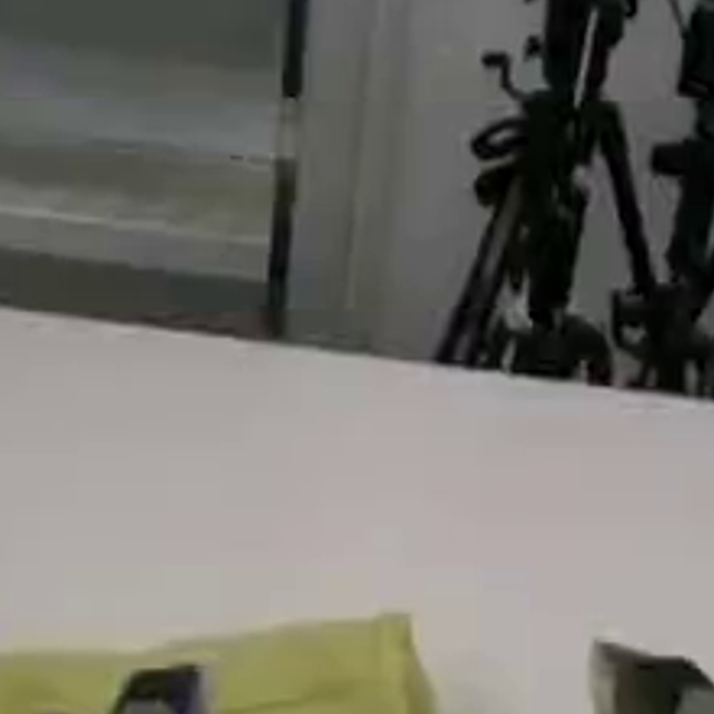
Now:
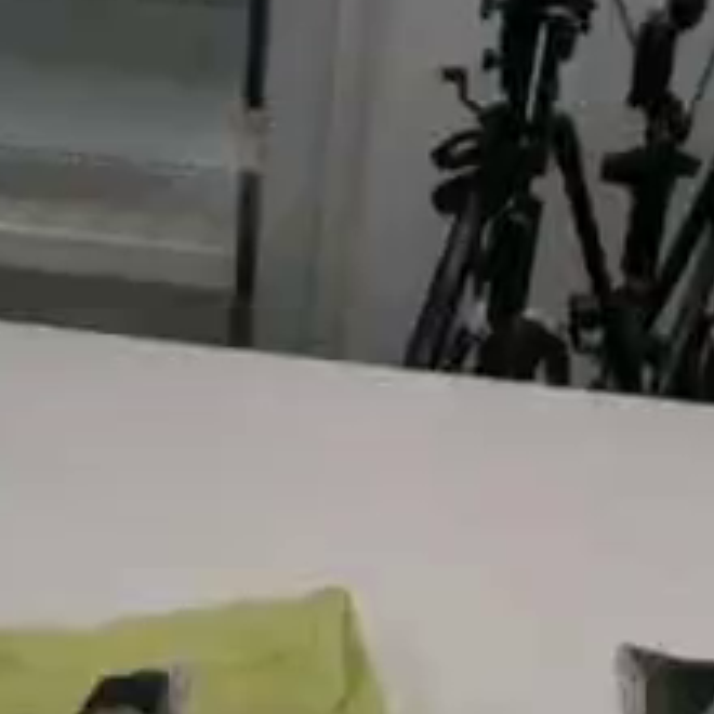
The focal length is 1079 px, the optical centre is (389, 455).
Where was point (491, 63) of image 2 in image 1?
[535, 49]
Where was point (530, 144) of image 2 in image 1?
[577, 132]
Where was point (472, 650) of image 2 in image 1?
[543, 685]
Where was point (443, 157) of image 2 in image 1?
[482, 146]
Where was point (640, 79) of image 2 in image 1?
[690, 67]
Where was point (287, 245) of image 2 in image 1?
[320, 235]
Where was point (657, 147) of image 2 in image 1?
[706, 138]
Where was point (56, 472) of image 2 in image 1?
[88, 478]
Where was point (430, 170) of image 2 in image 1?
[469, 159]
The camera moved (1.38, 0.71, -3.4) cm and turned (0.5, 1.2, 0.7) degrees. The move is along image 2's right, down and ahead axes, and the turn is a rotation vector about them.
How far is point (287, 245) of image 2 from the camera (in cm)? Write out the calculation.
Same point in image 1: (320, 235)
Lens distortion: small
Without the rotation = (320, 235) rotated by (-0.5, -1.2, -0.7) degrees = (295, 245)
Shift in x = 295 − 287 = 8 px, too small to triangulate
Depth by eye ≈ 141.3 cm
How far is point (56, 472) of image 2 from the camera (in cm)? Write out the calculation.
Same point in image 1: (88, 478)
Lens distortion: small
Without the rotation = (88, 478) rotated by (-0.5, -1.2, -0.7) degrees = (64, 491)
Shift in y = 491 − 472 = 19 px
Pixels from centre = 491 − 455 = 36 px
Depth = (focal length × move down − pixels from centre × move ahead) ÷ shift = (1079 × 0.71 − 36 × (-3.4)) ÷ 19 = (766.09 − (-122.4)) ÷ 19 = 888.49 ÷ 19 = 46.8 cm
